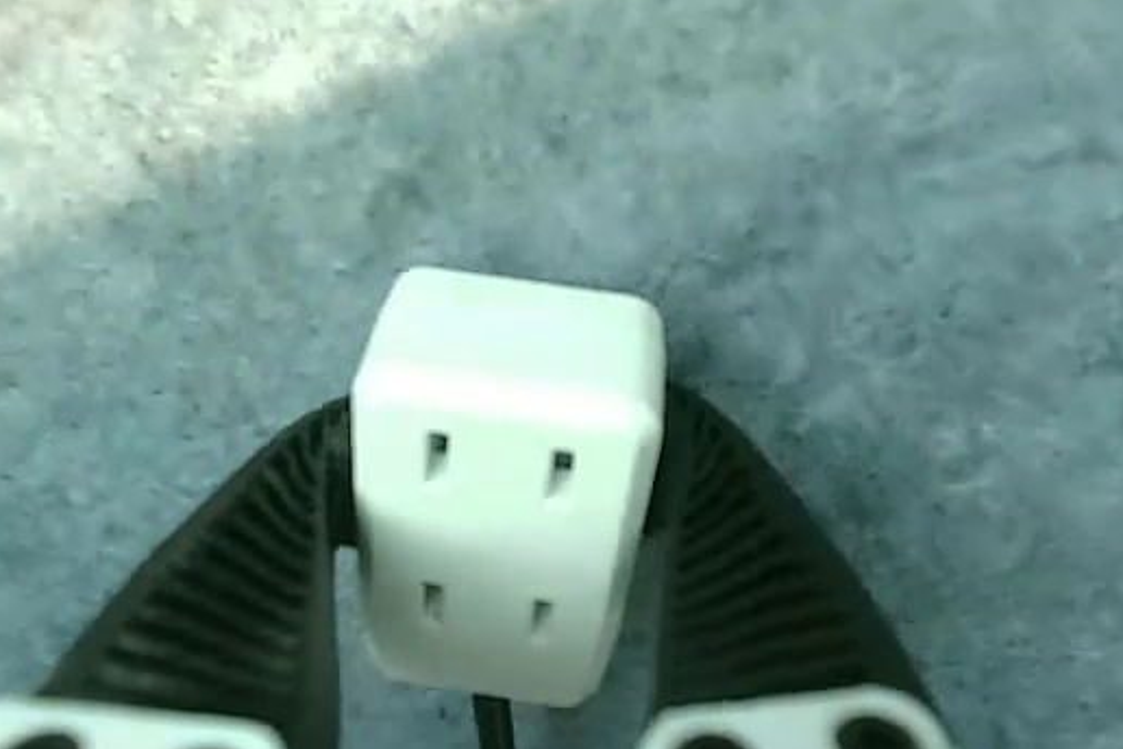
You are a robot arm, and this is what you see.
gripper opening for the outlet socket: 0.031 m.
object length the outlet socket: 0.049 m.
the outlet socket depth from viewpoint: 0.099 m.
